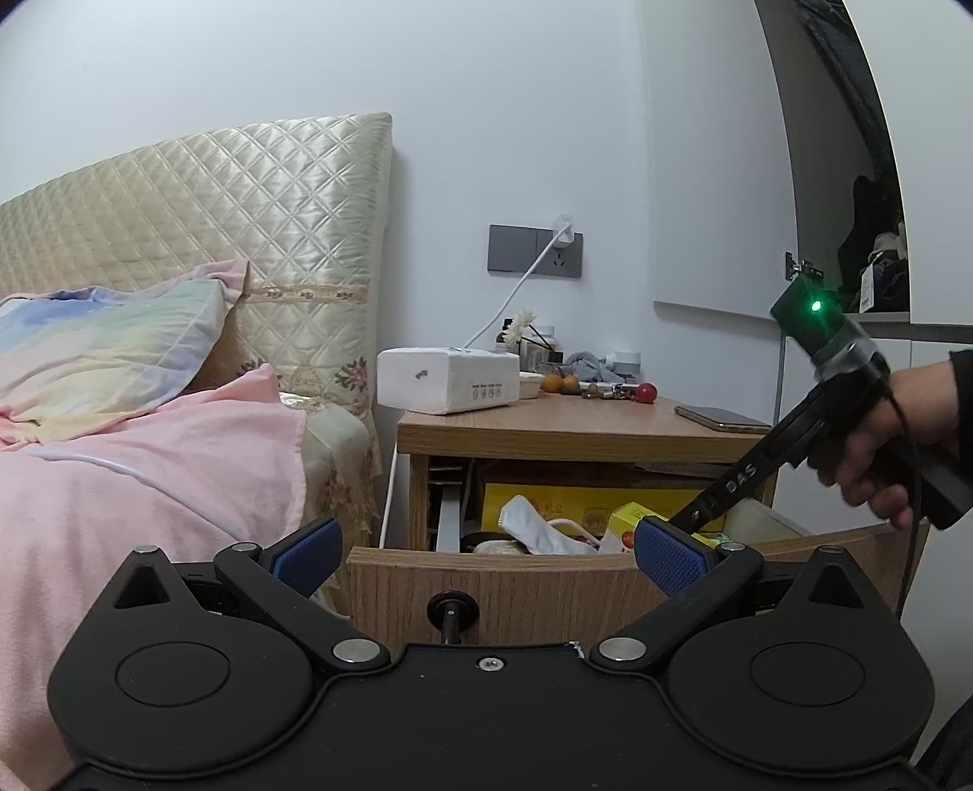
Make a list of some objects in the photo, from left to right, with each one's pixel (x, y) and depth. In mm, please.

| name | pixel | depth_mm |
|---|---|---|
| white tissue pack | [427, 380] | 397 |
| white flower | [512, 335] | 713 |
| small orange fruit | [552, 383] | 670 |
| white charger plug | [565, 238] | 740 |
| gray cloth | [584, 365] | 731 |
| yellow box | [592, 507] | 405 |
| red ball | [645, 392] | 608 |
| smartphone | [717, 419] | 418 |

